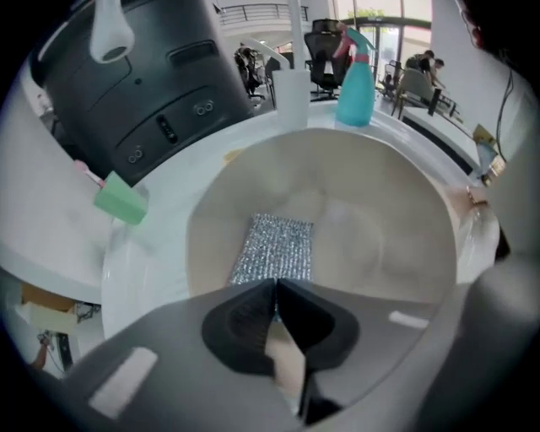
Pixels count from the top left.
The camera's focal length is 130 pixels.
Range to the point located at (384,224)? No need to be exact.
roughly 7 in

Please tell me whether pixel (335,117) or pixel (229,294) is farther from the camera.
pixel (335,117)

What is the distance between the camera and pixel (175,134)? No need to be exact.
roughly 11 in

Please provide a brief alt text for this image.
A gripper reaches over a large round basin containing a sparkly silver pad, with an office-like room in the background.

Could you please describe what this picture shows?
The picture shows a wide-angle view from a gripper positioned above a beige-grey basin holding a shiny silver pad, surrounded by a green sponge-like block, a spray bottle and a black case, with chairs and people visible in a bright room beyond.

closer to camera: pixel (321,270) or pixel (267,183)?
pixel (321,270)

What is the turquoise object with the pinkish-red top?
It is a spray bottle.

